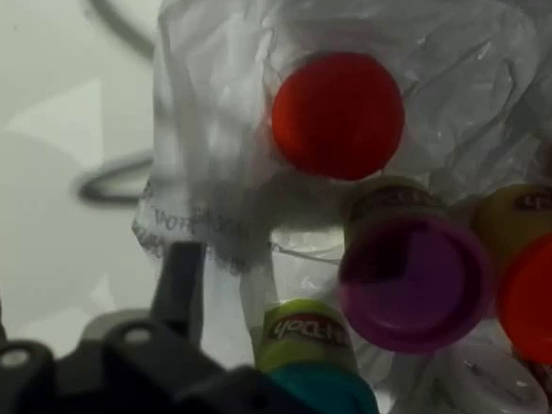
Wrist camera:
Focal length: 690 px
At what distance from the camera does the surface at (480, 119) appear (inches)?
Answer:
I'd estimate 10.0 in.
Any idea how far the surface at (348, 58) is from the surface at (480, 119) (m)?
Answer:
Looks like 0.060 m.
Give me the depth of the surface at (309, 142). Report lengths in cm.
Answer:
The camera is 22.7 cm from the surface at (309, 142).
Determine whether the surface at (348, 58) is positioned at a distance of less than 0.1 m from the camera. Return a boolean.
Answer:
false
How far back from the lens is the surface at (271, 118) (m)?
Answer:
Roughly 0.237 m.
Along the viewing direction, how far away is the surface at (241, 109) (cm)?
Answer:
The depth is 23.1 cm.
